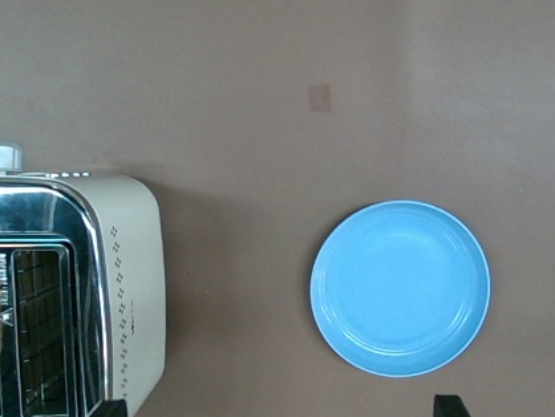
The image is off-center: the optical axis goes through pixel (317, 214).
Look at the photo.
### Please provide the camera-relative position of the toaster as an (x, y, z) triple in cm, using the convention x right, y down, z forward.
(-18.7, 2.1, 39.1)

